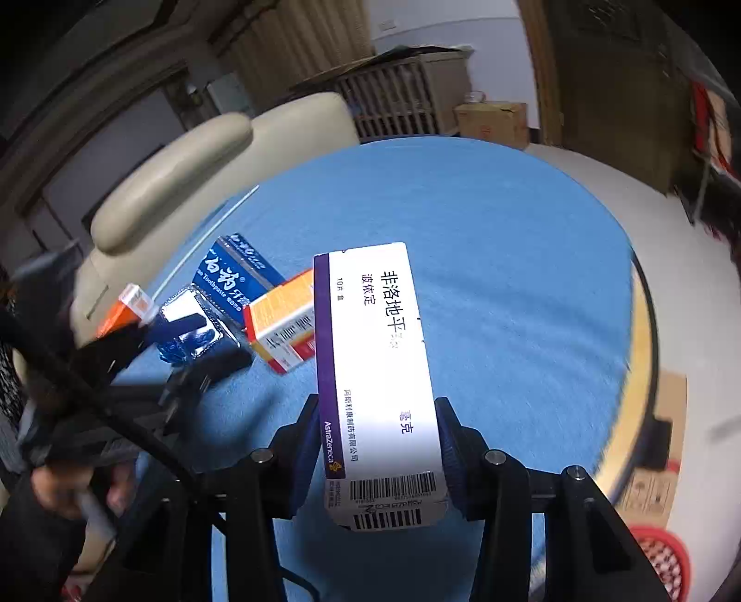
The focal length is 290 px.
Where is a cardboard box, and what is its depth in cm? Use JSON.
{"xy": [384, 481], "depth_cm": 8.6}
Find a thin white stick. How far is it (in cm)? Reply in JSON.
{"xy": [250, 193], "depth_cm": 62.2}
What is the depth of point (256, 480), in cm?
6.2
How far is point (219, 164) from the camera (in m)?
0.582
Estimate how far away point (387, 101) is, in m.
1.606
